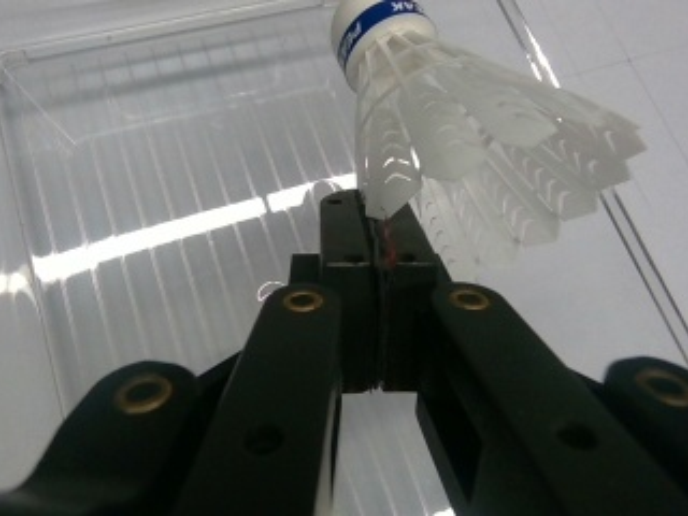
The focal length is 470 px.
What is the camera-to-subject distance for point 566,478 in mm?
48

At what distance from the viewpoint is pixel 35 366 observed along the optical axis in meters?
0.15

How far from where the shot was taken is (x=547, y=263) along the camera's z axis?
192 mm

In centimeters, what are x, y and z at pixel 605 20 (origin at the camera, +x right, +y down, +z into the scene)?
(13.0, -11.8, 23.2)

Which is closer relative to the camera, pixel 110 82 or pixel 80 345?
pixel 80 345

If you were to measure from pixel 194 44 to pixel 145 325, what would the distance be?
11.8 centimetres

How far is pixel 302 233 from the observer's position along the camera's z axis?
179mm

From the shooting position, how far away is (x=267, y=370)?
6.4 cm

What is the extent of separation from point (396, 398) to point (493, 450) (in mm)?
111

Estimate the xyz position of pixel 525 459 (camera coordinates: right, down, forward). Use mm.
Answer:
(20, 22, 52)

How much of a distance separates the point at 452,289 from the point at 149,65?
16.6 cm

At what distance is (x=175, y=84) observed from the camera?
187 millimetres

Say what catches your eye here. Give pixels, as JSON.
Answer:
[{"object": "clear plastic tray", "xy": [147, 162]}]

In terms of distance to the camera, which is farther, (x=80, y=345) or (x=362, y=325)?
(x=80, y=345)

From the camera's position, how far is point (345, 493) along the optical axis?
0.515 feet

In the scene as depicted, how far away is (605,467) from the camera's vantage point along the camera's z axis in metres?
0.05

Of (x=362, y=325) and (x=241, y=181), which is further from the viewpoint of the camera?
(x=241, y=181)

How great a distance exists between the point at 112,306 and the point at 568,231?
0.18 metres
